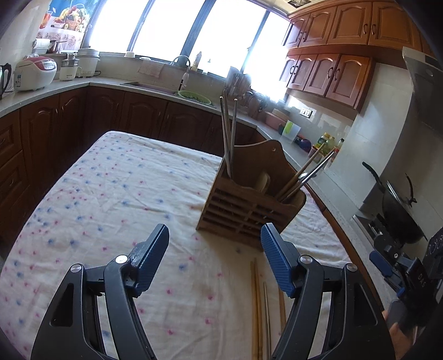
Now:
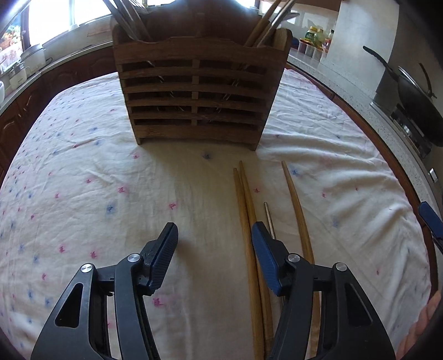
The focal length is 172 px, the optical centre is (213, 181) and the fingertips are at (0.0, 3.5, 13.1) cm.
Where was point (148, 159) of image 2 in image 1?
[205, 243]
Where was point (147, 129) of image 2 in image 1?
[208, 224]
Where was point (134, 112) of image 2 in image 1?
[206, 214]
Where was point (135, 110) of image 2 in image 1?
[207, 213]
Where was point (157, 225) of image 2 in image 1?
[210, 283]
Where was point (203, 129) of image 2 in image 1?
[239, 235]
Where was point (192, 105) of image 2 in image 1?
[241, 223]
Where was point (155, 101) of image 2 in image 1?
[222, 213]
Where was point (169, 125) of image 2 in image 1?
[222, 227]
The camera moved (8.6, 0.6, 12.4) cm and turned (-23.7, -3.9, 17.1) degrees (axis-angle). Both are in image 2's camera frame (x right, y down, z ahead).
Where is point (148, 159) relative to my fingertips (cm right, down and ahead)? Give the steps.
In image 1: (205, 243)
Lens distortion: small
Corrected for the turn = (205, 243) rotated by (23.7, 3.9, -17.1) degrees = (224, 168)
Parallax in x = 224 - 148 = 76 px
Pixels from centre = 224 - 213 = 11 px
Depth = (focal length · move right - pixels from centre · move ahead) / parallax = (172 · 8.6 - 11 · 12.4) / 76 = (1479.2 - 136.4) / 76 = 1342.8 / 76 = 17.7 cm
Right of the camera ≈ -7.0 cm
Down from the camera ≈ -2.4 cm
Offset = (right, down, depth) - fingertips = (-7.0, -2.4, 17.7) - (0.0, 3.5, 13.1) = (-7.0, -5.9, 4.6) cm
If I closed now, would that point be between the fingertips? no
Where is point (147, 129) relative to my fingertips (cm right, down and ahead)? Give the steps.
In image 1: (208, 224)
Lens distortion: too large to triangulate
Depth ≈ 16.6 cm
Right of the camera ≈ -7.0 cm
Down from the camera ≈ -5.6 cm
Offset = (right, down, depth) - fingertips = (-7.0, -5.6, 16.6) - (0.0, 3.5, 13.1) = (-7.0, -9.1, 3.5) cm
If I closed now, would that point be between the fingertips? no
